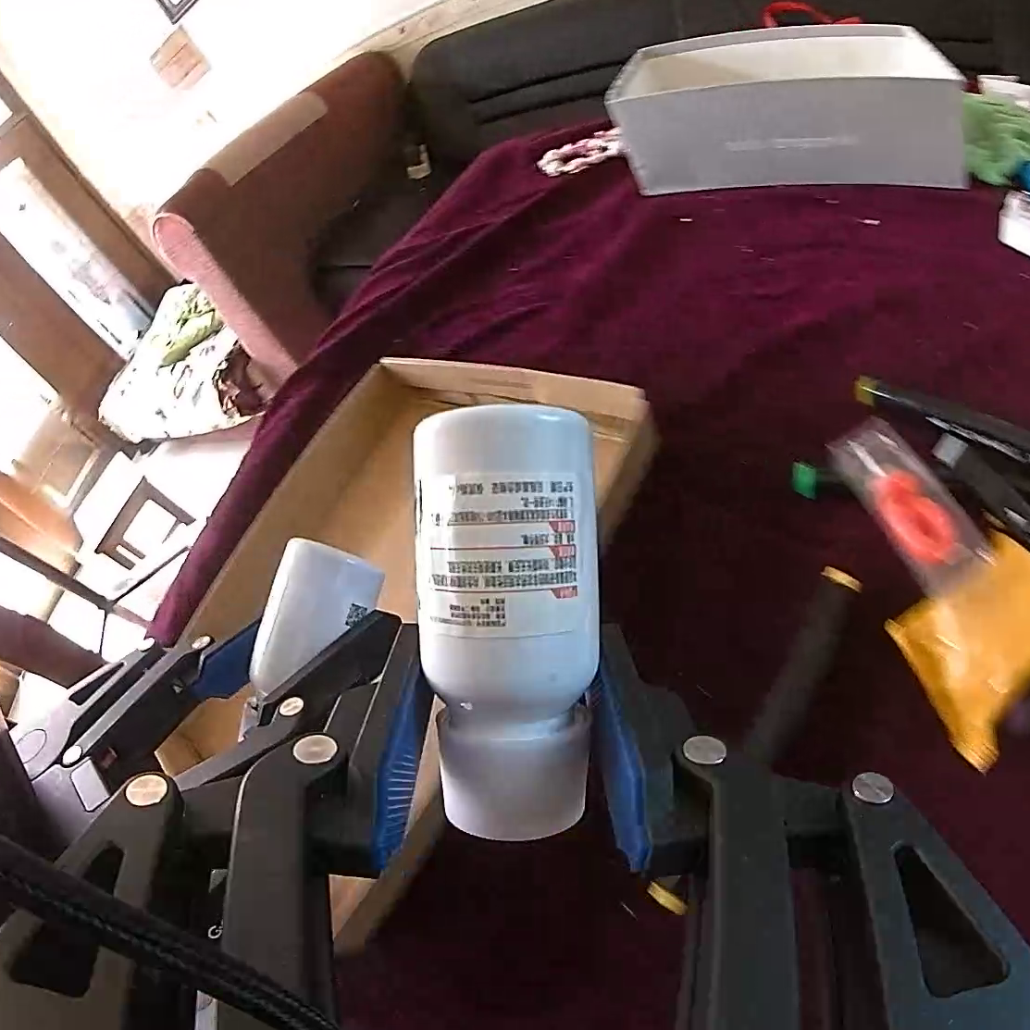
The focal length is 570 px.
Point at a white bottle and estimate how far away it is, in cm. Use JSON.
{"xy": [502, 541], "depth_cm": 8.6}
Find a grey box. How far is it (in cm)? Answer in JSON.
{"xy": [794, 125], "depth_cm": 30.6}
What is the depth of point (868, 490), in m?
0.19
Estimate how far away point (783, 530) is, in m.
0.23
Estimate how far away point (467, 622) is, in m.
0.09
